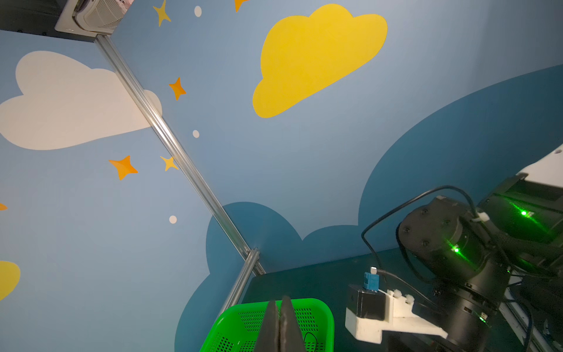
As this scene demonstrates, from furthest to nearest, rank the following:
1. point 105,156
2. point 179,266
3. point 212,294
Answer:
point 212,294, point 179,266, point 105,156

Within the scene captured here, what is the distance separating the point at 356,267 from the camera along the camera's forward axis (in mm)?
629

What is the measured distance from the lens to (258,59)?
53.1cm

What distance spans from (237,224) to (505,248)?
728 millimetres

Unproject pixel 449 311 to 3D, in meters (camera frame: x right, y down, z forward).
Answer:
(0.179, 0.117, 0.204)

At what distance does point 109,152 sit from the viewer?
1.739ft

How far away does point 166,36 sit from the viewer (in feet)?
1.847

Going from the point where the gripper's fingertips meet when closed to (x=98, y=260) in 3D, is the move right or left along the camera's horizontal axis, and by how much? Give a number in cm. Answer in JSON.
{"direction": "left", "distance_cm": 41.2}

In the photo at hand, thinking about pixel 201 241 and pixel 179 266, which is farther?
pixel 201 241

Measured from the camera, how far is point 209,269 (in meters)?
0.693

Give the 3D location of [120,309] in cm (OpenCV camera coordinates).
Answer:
(-36.8, 25.8, 46.0)

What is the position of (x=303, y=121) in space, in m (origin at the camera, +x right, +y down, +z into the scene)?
(0.074, -0.187, 0.570)

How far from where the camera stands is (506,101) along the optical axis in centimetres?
44.2

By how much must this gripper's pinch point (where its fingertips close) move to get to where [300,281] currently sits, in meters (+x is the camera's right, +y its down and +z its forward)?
(0.081, 0.244, 0.596)

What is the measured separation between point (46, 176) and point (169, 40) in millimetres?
441

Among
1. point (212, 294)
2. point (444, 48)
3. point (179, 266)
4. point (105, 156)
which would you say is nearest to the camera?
point (444, 48)

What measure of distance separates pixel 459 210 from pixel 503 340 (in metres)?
0.347

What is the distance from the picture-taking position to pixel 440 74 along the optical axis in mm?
452

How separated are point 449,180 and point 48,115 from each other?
3.294 feet

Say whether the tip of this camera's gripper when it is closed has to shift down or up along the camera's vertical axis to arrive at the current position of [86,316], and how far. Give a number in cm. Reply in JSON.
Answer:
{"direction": "down", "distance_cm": 19.3}

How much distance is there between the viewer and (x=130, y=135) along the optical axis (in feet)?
1.934

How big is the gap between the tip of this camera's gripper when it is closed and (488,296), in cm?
23.8

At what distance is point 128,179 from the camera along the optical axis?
1.812ft

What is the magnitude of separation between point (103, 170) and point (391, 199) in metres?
0.806

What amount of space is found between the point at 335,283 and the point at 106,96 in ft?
2.787

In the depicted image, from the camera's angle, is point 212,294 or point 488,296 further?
point 212,294

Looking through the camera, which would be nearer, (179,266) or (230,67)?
(230,67)
